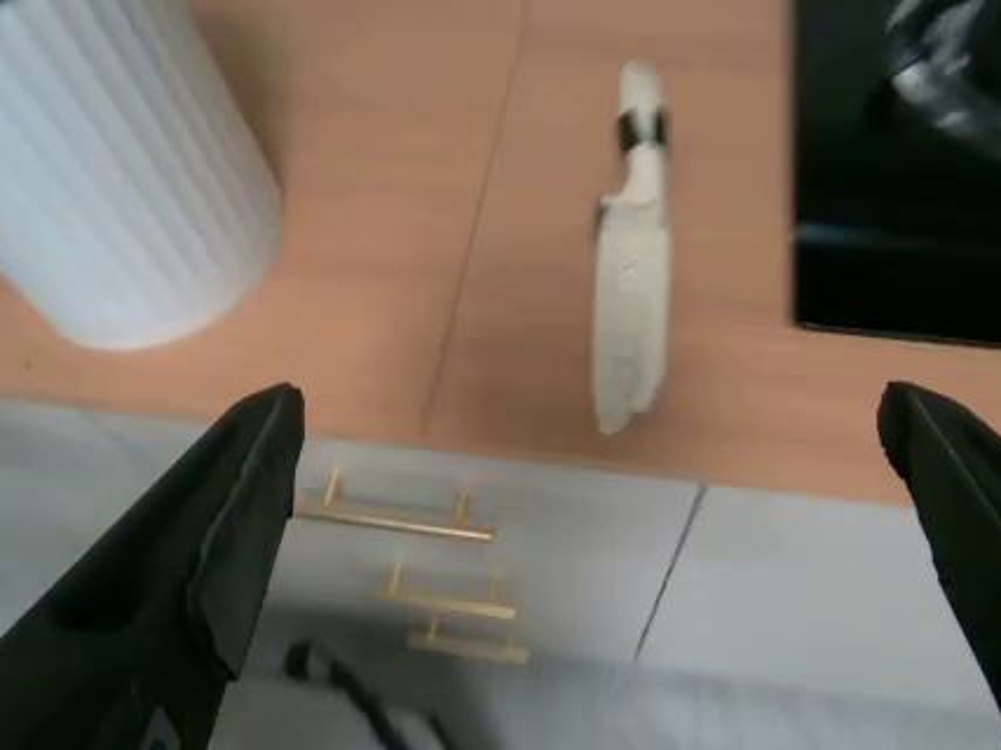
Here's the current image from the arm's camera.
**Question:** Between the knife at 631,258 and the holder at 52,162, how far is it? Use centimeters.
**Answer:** about 28.3 centimeters

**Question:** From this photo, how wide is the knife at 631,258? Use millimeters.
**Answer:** about 44 millimeters

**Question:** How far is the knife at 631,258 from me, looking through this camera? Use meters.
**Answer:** about 0.431 meters

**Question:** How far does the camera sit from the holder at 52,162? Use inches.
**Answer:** about 12.8 inches

